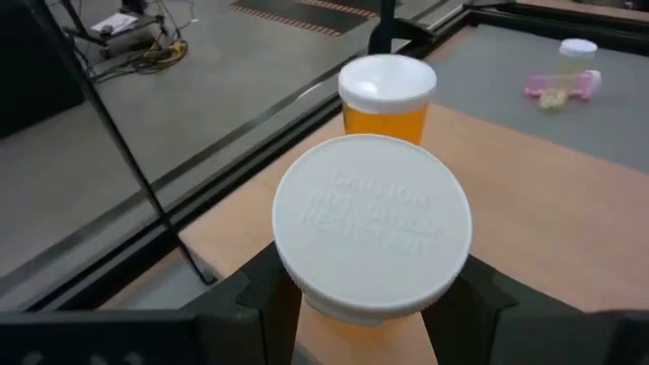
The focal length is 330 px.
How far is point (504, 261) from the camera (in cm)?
15.5
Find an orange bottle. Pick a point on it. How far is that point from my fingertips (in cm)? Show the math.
Where the fingertips would meet: at (357, 242), depth: about 11.0 cm
Orange bottle: at (370, 252), depth: about 7.0 cm
Ahead = object depth - fingertip depth = 7.0 - 11.0 = -4.0 cm
Right of the fingertips: about -0.1 cm
Down from the fingertips: about -0.5 cm
Straight-line distance = sqrt(ahead^2 + right^2 + down^2) = sqrt((-4.0)^2 + (-0.1)^2 + (-0.5)^2) = 4.0 cm
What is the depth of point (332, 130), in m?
0.235
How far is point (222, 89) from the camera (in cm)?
215.2
